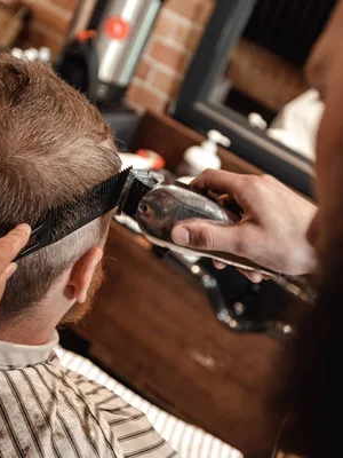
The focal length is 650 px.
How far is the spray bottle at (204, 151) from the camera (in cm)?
224.8
